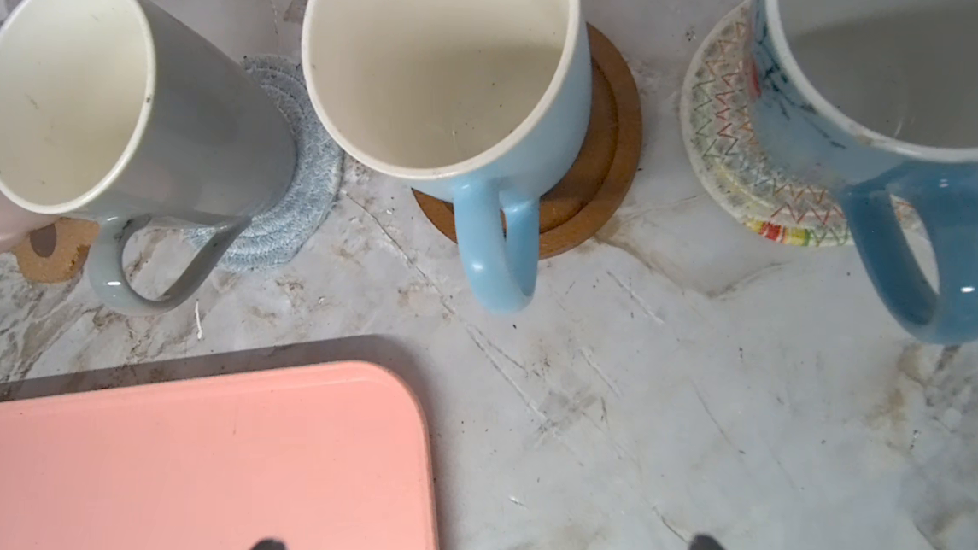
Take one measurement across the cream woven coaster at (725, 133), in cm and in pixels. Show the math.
Actual size ≈ 8.7 cm
Edge pixels: (702, 42), (791, 244)
Size in the image = √((791 − 702)² + (244 − 42)²) = 221 px
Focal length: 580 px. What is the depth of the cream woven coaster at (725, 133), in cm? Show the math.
Depth = focal length × actual size ÷ size in the image = 580 × 8.7 ÷ 221 = 22.8 cm
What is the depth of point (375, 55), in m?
0.196
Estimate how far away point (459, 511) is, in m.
0.255
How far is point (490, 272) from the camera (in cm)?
16.2
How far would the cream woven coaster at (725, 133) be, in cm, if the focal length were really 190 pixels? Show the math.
Depth = focal length × actual size ÷ size in the image = 190 × 8.7 ÷ 221 = 7.5 cm
